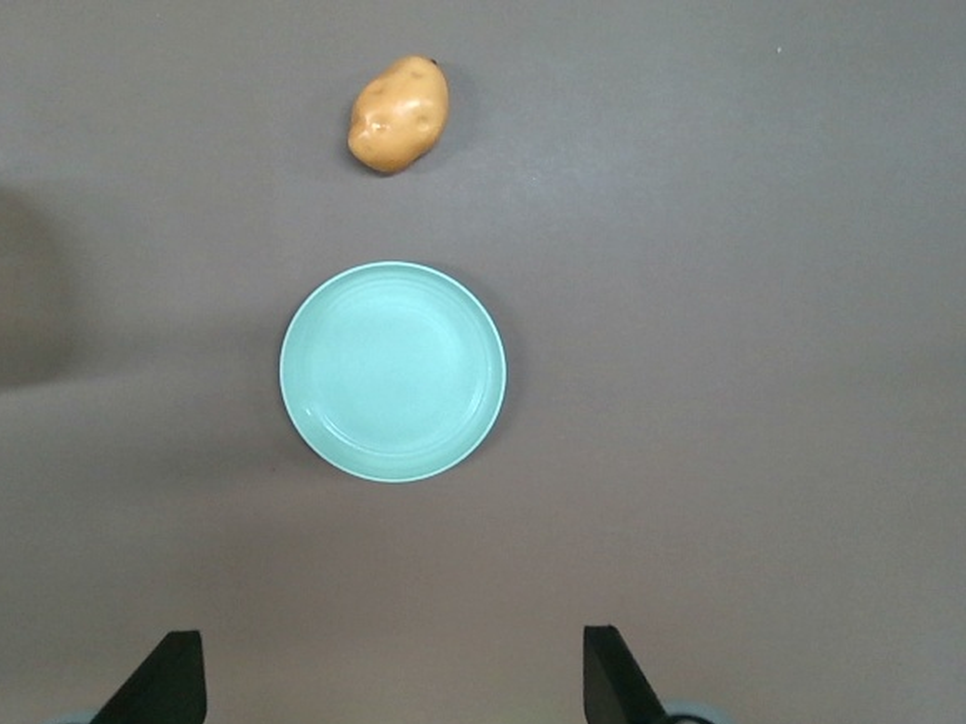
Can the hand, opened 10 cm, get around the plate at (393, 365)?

No.

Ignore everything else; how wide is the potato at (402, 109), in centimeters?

About 9.0 cm.

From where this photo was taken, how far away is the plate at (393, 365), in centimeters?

I'd say 57.8 cm.

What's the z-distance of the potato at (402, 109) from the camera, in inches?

That's 19.1 in.

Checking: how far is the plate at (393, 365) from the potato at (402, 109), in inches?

About 8.3 in, straight-line.

